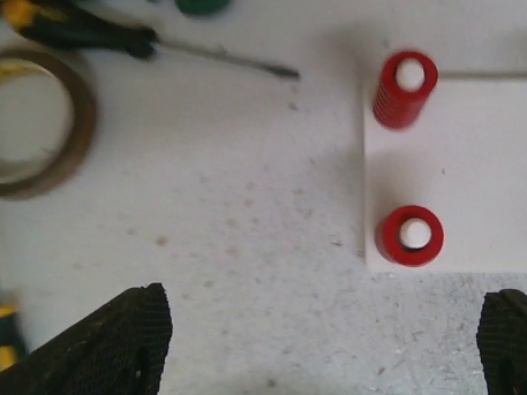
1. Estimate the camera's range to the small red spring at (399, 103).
about 23.5 centimeters
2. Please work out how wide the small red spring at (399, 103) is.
about 2.6 centimeters
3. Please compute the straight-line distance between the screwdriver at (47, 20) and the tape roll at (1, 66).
about 4.5 centimeters
